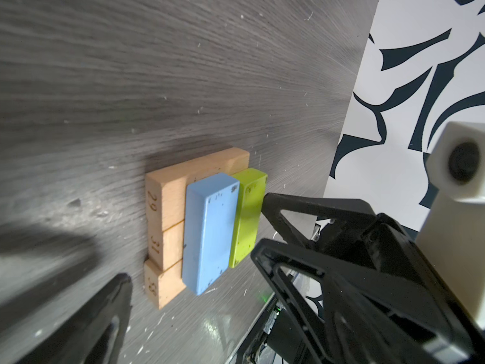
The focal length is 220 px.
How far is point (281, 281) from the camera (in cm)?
11.8
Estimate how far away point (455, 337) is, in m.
0.089
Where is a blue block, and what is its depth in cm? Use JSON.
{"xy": [213, 193], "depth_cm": 10.7}
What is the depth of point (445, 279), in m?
0.117
